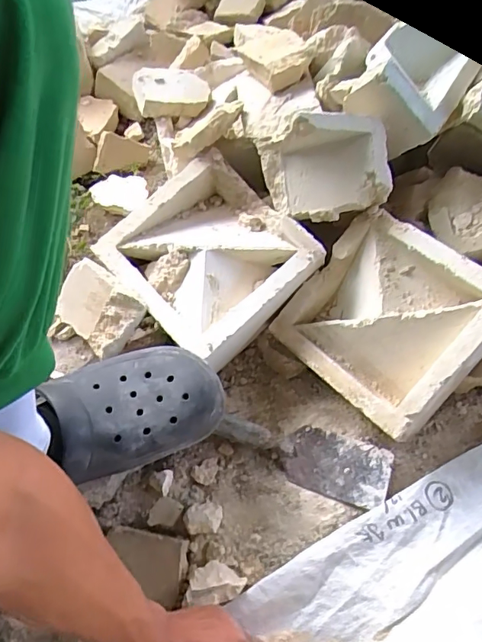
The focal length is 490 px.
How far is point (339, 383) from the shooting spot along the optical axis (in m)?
0.557

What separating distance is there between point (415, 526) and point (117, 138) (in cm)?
67.3

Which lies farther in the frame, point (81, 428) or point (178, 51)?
point (178, 51)

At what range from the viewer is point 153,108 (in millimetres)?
688

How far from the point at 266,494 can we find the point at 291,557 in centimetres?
6.9

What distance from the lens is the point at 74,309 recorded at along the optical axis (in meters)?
0.563

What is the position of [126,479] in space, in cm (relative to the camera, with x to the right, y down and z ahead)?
(-13.1, 18.1, 56.3)

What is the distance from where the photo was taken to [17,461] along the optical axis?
271 mm

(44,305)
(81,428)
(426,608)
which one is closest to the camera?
(44,305)

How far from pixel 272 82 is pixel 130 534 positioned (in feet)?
1.885

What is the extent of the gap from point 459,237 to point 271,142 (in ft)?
0.811

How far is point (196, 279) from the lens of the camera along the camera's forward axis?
1.936 feet

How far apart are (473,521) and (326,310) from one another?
28.7 cm

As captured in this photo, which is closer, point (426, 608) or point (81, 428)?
point (81, 428)

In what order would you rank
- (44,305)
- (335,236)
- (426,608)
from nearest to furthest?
1. (44,305)
2. (426,608)
3. (335,236)

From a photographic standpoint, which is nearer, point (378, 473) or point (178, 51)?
point (378, 473)

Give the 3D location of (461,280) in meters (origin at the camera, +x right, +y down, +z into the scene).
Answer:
(0.235, -0.044, 0.527)

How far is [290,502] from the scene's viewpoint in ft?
1.806

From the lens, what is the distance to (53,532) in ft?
0.950

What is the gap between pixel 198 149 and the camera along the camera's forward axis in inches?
24.50

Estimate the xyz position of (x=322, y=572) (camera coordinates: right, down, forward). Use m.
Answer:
(0.085, 0.264, 0.518)

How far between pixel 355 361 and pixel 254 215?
22.1 cm

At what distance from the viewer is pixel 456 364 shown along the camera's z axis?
50.6 centimetres
